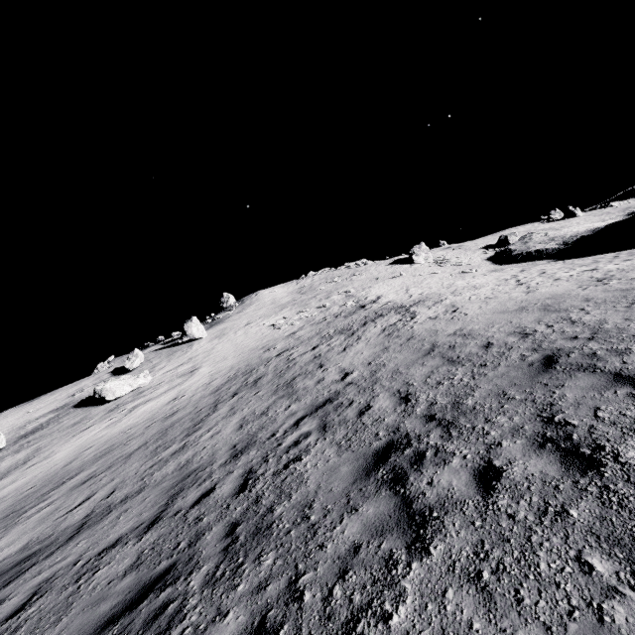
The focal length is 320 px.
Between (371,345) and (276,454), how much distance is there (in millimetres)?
7581

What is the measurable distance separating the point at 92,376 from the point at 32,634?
34680 mm

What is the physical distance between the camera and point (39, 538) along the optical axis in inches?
340

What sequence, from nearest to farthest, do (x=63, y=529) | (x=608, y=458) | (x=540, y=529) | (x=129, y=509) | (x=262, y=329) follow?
(x=540, y=529) < (x=608, y=458) < (x=129, y=509) < (x=63, y=529) < (x=262, y=329)

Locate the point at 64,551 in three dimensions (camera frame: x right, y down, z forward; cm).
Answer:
(-567, 524, 712)

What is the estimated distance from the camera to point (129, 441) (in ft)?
46.8

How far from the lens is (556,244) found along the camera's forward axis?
34531 millimetres

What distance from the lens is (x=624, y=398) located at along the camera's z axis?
450 centimetres

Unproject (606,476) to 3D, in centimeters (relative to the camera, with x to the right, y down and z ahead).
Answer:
(305, 168, 335)

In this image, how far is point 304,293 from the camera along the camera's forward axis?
161 ft

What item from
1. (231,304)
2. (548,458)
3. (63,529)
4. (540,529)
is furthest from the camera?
(231,304)

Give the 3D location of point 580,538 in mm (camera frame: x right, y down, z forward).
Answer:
(2351, 1971, 2834)

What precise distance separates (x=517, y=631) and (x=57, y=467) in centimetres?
1858

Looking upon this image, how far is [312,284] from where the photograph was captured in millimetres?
54875

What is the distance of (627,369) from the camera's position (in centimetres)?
521

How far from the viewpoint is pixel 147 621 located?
4023 millimetres

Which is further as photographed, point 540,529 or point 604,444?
point 604,444

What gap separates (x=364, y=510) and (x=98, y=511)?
335 inches

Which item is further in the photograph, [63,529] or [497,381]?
[63,529]

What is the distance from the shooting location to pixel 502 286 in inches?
744

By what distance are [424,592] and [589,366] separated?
16.9ft

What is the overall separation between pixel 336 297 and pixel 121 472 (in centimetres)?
2954

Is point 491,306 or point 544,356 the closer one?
point 544,356
